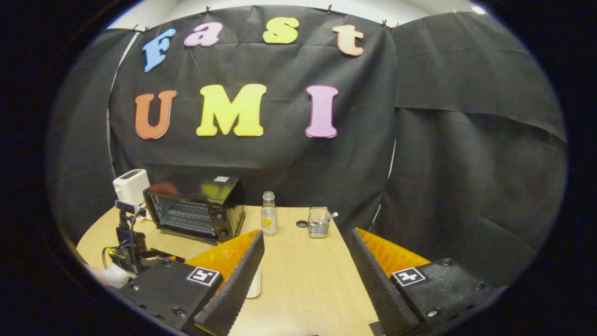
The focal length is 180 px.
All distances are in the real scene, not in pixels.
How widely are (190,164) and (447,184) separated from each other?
4.071 feet

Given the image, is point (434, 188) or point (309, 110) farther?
point (309, 110)

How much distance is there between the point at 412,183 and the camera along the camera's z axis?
74.9cm

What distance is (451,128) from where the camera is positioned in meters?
0.507

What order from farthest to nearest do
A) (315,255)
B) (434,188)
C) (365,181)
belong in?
(365,181) > (434,188) > (315,255)

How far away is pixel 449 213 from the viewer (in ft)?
1.645

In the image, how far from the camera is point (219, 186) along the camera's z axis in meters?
0.566

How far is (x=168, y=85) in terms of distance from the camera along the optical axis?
68.3 cm

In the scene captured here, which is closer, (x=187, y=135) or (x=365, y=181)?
(x=187, y=135)

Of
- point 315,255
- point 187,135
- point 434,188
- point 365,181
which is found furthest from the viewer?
point 365,181

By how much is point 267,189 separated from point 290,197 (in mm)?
129

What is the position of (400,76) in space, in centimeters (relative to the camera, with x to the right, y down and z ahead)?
(60.3, -62.1, 78.1)

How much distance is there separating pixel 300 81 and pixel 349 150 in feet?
1.613

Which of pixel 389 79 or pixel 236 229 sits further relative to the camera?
pixel 389 79

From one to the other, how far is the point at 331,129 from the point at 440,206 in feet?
2.216

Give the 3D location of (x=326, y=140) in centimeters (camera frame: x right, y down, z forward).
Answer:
(14.4, -15.9, 87.3)

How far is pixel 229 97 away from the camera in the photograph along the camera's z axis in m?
0.790

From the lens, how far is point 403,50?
695 mm

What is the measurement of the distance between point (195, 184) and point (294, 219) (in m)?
0.436

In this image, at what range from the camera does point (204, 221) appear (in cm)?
57.3

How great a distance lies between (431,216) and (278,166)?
2.624 ft

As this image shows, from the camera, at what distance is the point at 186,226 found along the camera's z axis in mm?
524

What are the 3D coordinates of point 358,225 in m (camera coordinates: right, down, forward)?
(0.375, 0.413, 1.014)
